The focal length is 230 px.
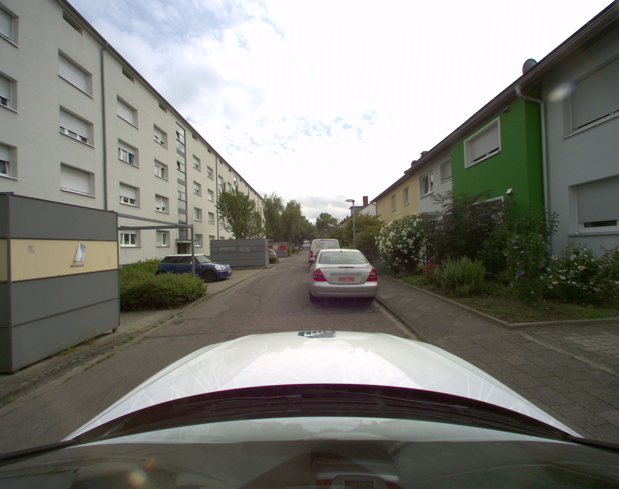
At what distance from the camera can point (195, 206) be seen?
24733 mm

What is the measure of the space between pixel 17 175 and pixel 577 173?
64.4 ft

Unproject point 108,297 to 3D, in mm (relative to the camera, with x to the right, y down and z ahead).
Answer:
(-3813, 990, 4296)

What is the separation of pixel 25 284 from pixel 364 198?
38.9 meters

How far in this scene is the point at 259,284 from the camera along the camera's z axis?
31.7ft

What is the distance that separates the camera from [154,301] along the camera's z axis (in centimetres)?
634

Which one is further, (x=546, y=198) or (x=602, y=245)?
(x=546, y=198)

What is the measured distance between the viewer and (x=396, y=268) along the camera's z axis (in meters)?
10.8

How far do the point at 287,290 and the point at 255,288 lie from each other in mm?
1622

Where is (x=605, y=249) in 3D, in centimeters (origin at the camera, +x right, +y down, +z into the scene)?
(571, 12, 453)

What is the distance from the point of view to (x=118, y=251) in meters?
4.52

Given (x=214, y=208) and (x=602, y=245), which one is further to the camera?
(x=214, y=208)

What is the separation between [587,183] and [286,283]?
9564 millimetres

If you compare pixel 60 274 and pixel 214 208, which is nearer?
pixel 60 274

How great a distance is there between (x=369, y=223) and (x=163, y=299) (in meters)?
15.3

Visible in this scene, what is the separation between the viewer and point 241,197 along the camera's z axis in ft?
73.3

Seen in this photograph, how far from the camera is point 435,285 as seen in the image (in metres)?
7.08

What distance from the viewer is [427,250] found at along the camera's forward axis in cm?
813

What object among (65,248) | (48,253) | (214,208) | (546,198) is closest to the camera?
(48,253)

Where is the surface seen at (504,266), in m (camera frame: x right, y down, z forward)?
(4.06, 0.50, 4.94)

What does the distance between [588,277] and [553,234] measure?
2.91 meters

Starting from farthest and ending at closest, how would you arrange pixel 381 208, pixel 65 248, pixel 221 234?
pixel 221 234, pixel 381 208, pixel 65 248

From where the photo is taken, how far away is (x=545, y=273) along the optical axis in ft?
16.6
